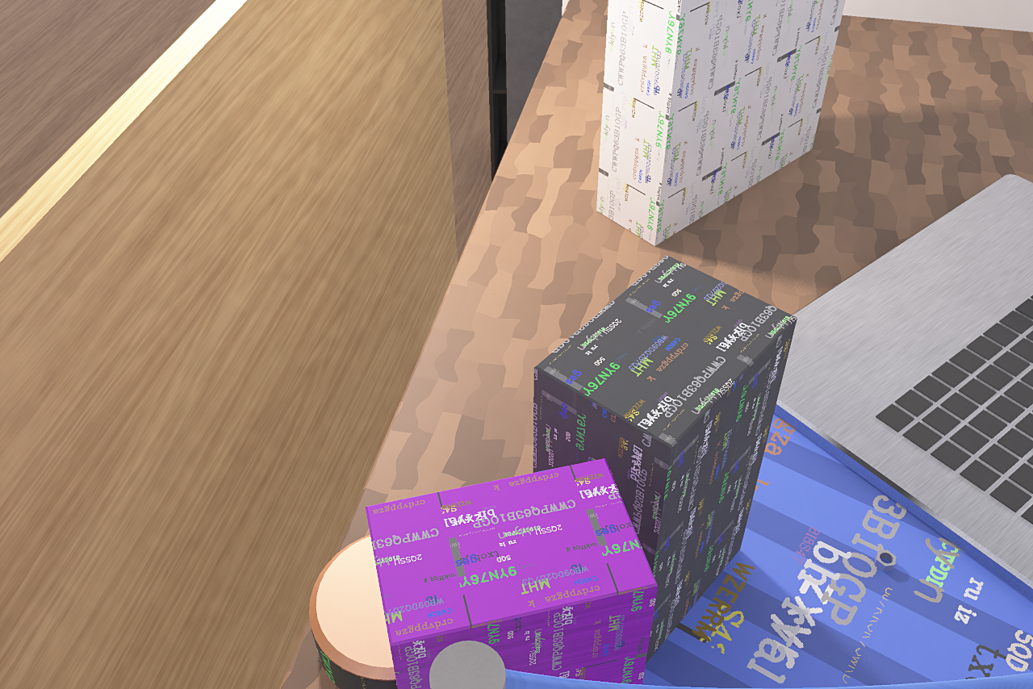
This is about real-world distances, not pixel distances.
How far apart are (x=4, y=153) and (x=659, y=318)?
8.024ft

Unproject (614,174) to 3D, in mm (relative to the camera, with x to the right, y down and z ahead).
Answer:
(72, -125, 746)

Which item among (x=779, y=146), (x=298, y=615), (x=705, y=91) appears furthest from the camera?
(x=298, y=615)

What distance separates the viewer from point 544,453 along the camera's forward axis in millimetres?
445

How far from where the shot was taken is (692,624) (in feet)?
1.71

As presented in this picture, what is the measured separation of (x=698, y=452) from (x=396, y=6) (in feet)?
2.32

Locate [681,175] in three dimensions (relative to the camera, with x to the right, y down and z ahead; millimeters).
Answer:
(118, -121, 724)

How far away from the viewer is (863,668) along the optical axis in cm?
50.1

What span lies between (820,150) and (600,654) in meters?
0.59

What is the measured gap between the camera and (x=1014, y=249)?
722 mm

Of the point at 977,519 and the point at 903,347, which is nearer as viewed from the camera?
the point at 977,519

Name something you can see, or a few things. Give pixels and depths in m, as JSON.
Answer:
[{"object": "box", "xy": [670, 418], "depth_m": 0.393}]

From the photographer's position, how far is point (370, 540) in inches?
20.42

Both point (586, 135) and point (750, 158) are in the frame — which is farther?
point (586, 135)

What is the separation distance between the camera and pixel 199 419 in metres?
0.70

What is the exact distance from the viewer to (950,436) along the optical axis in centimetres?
59.5

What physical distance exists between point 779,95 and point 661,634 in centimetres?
43.9

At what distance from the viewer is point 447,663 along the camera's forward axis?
0.23 metres
